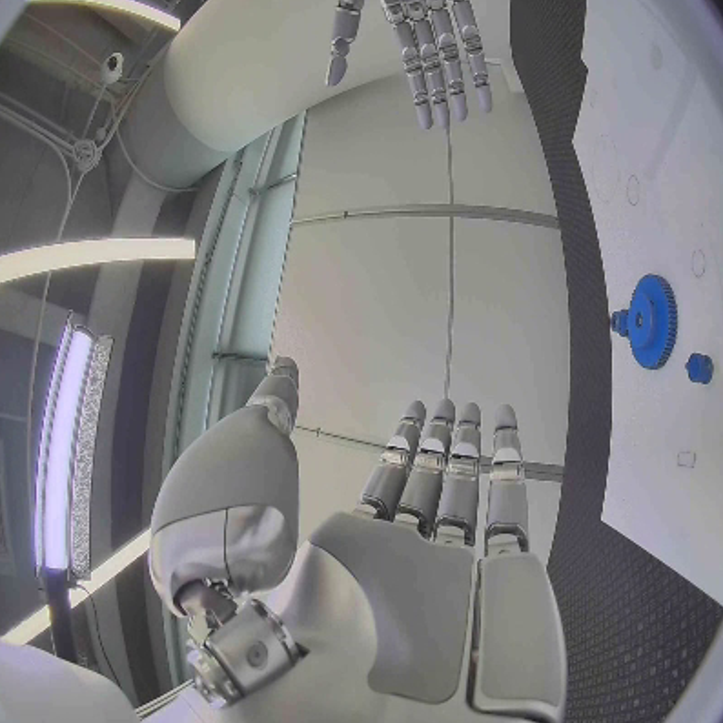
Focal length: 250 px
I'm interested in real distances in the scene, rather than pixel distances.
distance from the spot at (266, 283) to the spot at (530, 485)?
About 189.5 cm
I'd like to know the distance between the spot at (532, 244) and the spot at (173, 343).
About 208.6 cm
Could you tell me how far apart the spot at (560, 430) and the spot at (150, 193) really are?
About 270.0 cm
Guess how far the spot at (337, 478) is from the lens.
About 98.0 cm
How much distance separates the camera from the spot at (150, 193)?
About 126.9 cm
Tell me: the spot at (266, 283) or the spot at (530, 485), which is nearer the camera?
The spot at (530, 485)
which one is more distant the spot at (560, 430) or the spot at (173, 343)
The spot at (173, 343)
